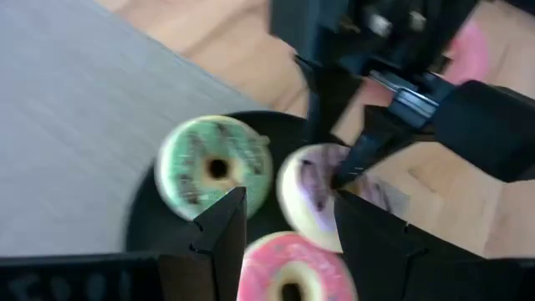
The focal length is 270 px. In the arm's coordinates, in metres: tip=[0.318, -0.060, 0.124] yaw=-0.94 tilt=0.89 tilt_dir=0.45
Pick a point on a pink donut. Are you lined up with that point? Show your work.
Pink donut: pixel (287, 267)
Spot straight below the gripper: (259, 240)
Gap right in the picture ≈ 0.019 m
Gap up in the picture ≈ -0.016 m
Picture right, in the arm's axes = (cos(yaw), sin(yaw)) = (cos(-0.94), sin(-0.94)) = (0.590, -0.808)
Picture up, in the arm's axes = (-sin(yaw), cos(yaw)) = (0.808, 0.590)
Move = gap right × picture right + gap up × picture up = 0.019 × (0.590, -0.808) + (-0.016) × (0.808, 0.590) = (-0.002, -0.025) m
Goal = tip + move = (0.318, -0.060) + (-0.002, -0.025) = (0.316, -0.085) m
Distance to move = √((-0.002)² + (-0.025)²) = 0.025 m
Lined up (within 0.02 m)? 0.025 ≥ 0.02, so no
